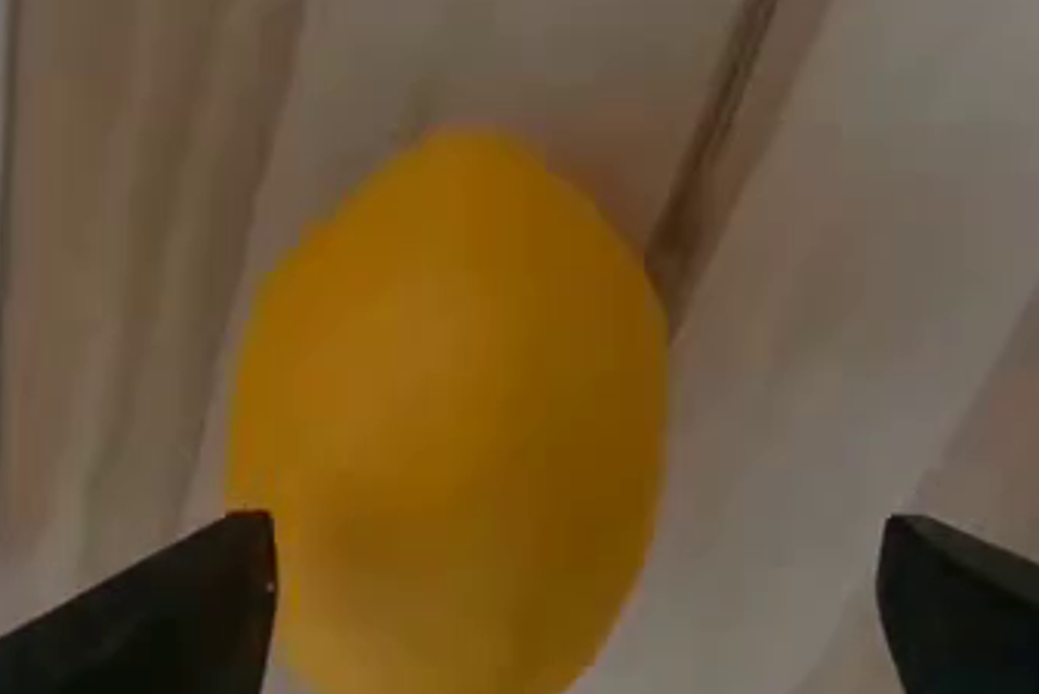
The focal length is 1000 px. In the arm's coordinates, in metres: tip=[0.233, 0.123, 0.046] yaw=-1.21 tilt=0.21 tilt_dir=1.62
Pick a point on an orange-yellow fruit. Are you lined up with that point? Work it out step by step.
Orange-yellow fruit: pixel (451, 427)
Spot straight below the gripper: (609, 513)
Gap right in the picture: about -0.018 m
Gap up in the picture: about 0.013 m
Picture right, in the arm's axes = (cos(yaw), sin(yaw)) = (cos(-1.21), sin(-1.21)) = (0.353, -0.936)
Picture up, in the arm's axes = (-sin(yaw), cos(yaw)) = (0.936, 0.353)
Move = gap right * picture right + gap up * picture up = -0.018 * (0.353, -0.936) + 0.013 * (0.936, 0.353) = (0.006, 0.021) m
Goal = tip + move = (0.233, 0.123) + (0.006, 0.021) = (0.239, 0.144) m
Length of the move = sqrt(0.006^2 + 0.021^2) = 0.022 m
Lined up (within 0.02 m)? 0.022 >= 0.02, so no
